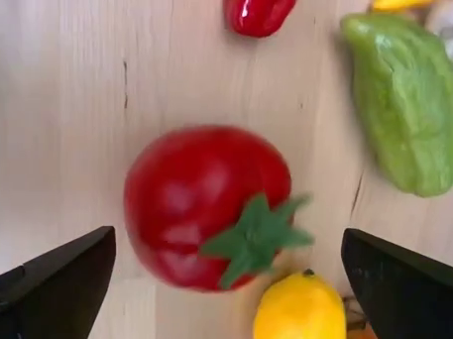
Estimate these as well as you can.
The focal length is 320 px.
Q1. how much do we shift the wrist sideways to center the fingers on the green stem at (254, 236)
A1. 0.009m to the right

Q2. how far do I still have to push forward to be even with the green stem at (254, 236)
A2. 0.007m

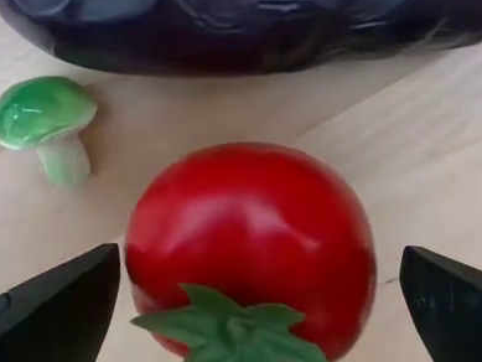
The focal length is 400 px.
Q3. how much do we shift the wrist sideways to center the fingers on the red tomato
A3. 0.002m to the left

Q4. how far do I still have to push forward to be even with the purple eggplant
A4. 0.009m

